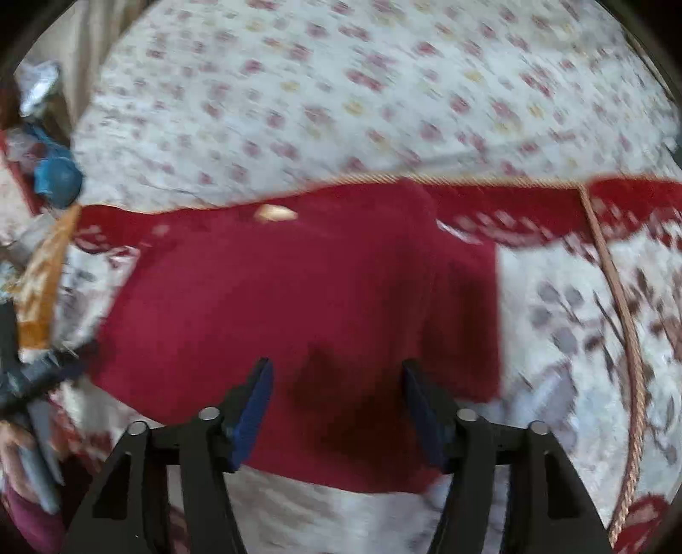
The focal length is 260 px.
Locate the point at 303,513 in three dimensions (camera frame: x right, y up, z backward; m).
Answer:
(-0.023, -0.149, -0.130)

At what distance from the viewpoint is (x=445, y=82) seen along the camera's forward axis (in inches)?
9.43

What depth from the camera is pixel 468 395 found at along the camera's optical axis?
0.140 m

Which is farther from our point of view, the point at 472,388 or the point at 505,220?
the point at 505,220

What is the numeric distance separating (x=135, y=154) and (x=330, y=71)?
45.5cm

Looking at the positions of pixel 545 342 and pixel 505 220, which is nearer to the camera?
pixel 545 342

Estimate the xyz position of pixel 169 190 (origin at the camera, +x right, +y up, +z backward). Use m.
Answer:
(-0.333, 0.206, -0.415)

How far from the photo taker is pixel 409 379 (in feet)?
0.337

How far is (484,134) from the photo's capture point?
25.7cm

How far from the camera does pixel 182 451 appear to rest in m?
0.053

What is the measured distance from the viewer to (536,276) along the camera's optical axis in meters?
0.196

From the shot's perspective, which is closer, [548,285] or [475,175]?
[548,285]

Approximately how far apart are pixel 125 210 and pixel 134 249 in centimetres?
14.5

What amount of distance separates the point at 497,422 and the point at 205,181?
0.512 m

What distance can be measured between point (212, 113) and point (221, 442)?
467mm

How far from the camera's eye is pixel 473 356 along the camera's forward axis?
149mm

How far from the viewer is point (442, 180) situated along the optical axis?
0.310 metres

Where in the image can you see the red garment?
[298,307]
